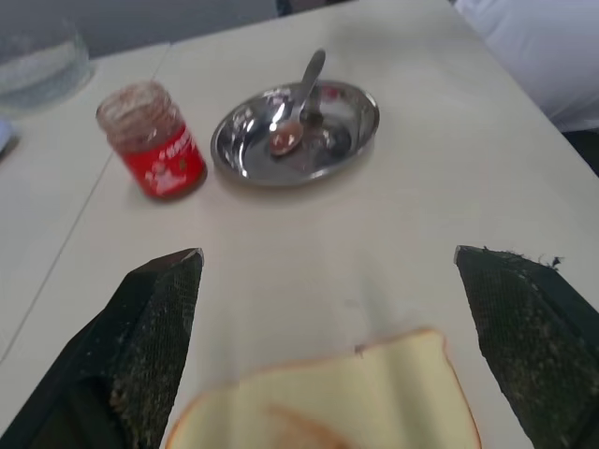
Prompt: Give me the range from the camera to pixel [167, 418]. Use centimetres.
Response: 7.2 centimeters.

Prompt: What's the distance from my viewpoint to pixel [559, 311]? Use centimetres.
Response: 6.3 centimeters.

Prompt: Would you say pixel [166, 343] is behind pixel [284, 429], depth-wise, from the camera's view?
Response: No.

Prompt: Can you tell how far pixel [381, 362] is from the camera? Use centimetres.
Response: 18.0 centimeters.

Prompt: Calculate the distance from pixel [559, 311] to pixel [368, 265]. Use centimetres.
Response: 16.6 centimeters.

Prompt: Need depth of pixel [368, 265] from the camera. Use centimetres.
Response: 22.9 centimeters.

